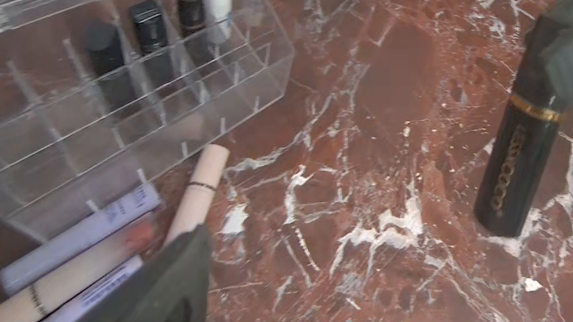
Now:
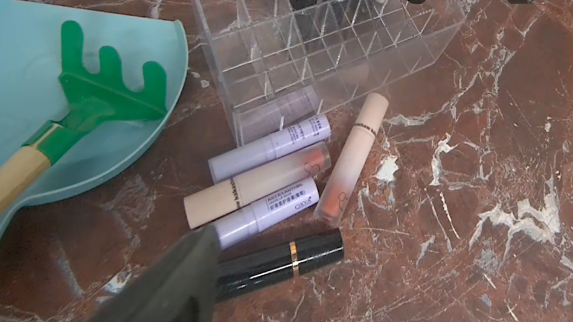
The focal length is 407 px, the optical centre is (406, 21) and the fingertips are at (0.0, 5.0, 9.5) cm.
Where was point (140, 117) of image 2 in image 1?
out of view
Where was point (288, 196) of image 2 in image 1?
[107, 284]
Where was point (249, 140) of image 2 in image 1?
[53, 234]
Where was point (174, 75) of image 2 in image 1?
out of view
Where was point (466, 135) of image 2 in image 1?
[322, 161]
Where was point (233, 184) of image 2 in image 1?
[33, 292]
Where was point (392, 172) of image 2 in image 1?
[241, 222]
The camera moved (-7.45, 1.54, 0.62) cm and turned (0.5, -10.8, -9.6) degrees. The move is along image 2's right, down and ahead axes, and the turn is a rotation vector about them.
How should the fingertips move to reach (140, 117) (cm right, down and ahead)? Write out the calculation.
Match in image 1: out of view, so can't triangulate
Estimated depth ≈ 26.9 cm
Right of the camera ≈ -17.6 cm
Down from the camera ≈ 6.0 cm
Offset = (right, down, depth) − fingertips = (-17.6, 6.0, 26.9) − (0.0, 5.0, 9.5) = (-17.6, 1.0, 17.4) cm
If I closed now, would that point be between the fingertips? no
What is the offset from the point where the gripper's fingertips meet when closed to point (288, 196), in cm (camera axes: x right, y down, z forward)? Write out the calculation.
Match in image 1: (107, 284)
Lens distortion: small
With the camera's turn undone = (107, 284) rotated by (-0.5, 10.8, 9.6) degrees = (177, 217)
Shift in x = 177 − 288 = -111 px
Pixels from centre = 177 − 406 = -229 px
Depth = (focal length × move right − pixels from centre × move ahead) ÷ shift = (407 × (-7.45) − (-229) × 0.62) ÷ (-111) = (-3032.15 − (-141.98)) ÷ (-111) = -2890.17 ÷ (-111) = 26.0 cm
Right of the camera ≈ -7.6 cm
Down from the camera ≈ 10.5 cm
Offset = (right, down, depth) − fingertips = (-7.6, 10.5, 26.0) − (0.0, 5.0, 9.5) = (-7.6, 5.5, 16.5) cm
If I closed now, would that point be between the fingertips? no
